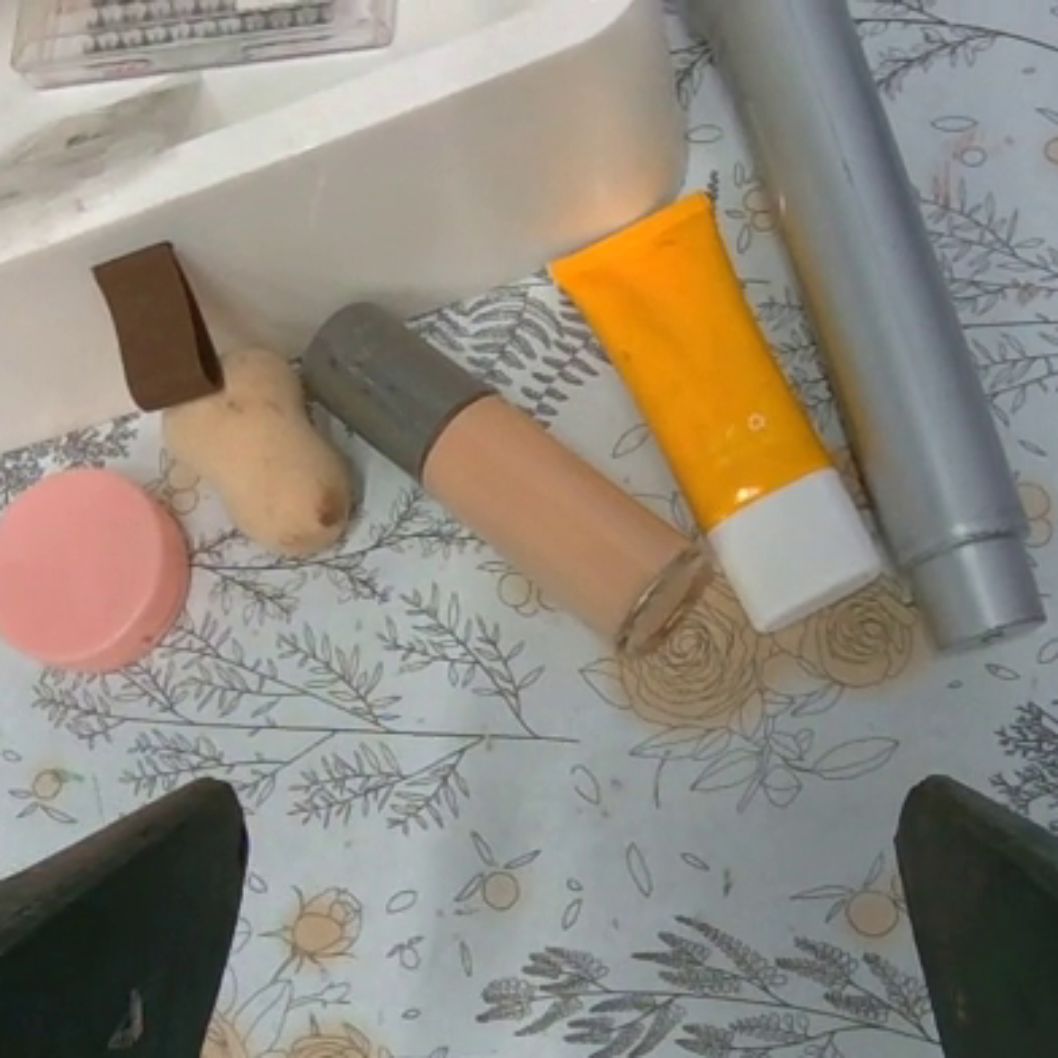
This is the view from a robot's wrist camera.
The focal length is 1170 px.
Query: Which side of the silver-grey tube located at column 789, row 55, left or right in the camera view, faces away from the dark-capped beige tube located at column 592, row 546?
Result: right
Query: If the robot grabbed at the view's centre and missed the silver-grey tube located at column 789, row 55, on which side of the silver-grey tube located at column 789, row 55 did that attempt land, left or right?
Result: left
